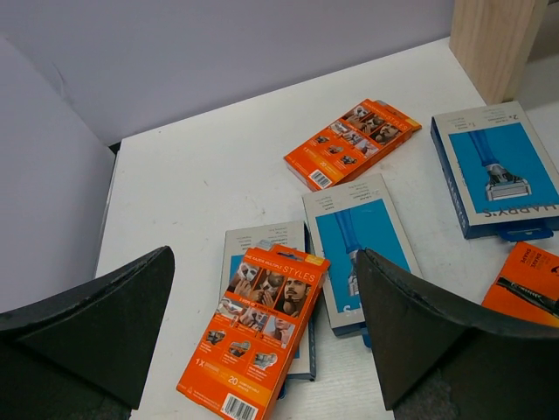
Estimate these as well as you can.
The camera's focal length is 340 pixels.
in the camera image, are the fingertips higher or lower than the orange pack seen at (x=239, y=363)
Higher.
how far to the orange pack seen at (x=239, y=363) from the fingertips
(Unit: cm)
24.8cm.
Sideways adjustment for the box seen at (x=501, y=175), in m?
0.277m to the right.
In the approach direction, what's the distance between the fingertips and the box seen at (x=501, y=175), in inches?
8.8in.
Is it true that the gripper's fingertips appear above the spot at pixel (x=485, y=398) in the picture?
Yes.
